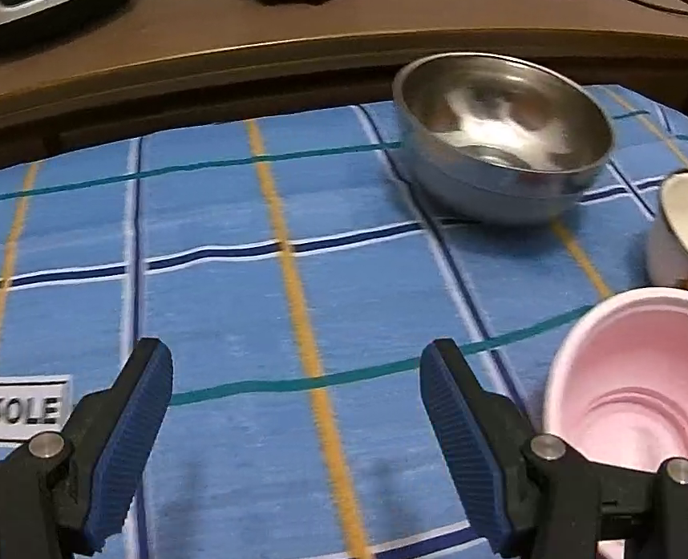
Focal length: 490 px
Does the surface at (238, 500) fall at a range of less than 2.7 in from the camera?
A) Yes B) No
B)
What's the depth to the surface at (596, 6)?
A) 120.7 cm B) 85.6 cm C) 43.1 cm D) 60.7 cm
C)
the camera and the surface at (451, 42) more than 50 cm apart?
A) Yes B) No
B)
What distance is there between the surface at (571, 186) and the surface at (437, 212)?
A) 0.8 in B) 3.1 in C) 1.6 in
B)
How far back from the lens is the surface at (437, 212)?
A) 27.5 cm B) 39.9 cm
A)
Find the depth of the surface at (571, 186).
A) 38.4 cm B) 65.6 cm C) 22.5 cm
C)
